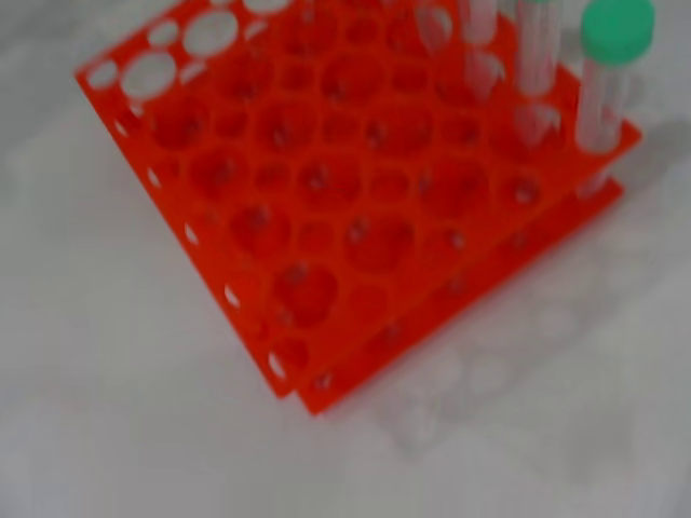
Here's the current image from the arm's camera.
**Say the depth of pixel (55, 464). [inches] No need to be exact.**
12 inches.

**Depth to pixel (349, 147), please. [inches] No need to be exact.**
10 inches.

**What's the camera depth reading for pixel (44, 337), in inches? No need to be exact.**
13 inches.

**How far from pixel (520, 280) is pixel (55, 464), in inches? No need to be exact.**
9 inches.

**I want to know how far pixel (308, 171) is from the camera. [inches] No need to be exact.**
11 inches.

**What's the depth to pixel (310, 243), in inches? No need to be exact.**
10 inches.

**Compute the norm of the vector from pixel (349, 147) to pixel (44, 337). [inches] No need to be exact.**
7 inches.

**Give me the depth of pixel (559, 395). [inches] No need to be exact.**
10 inches.

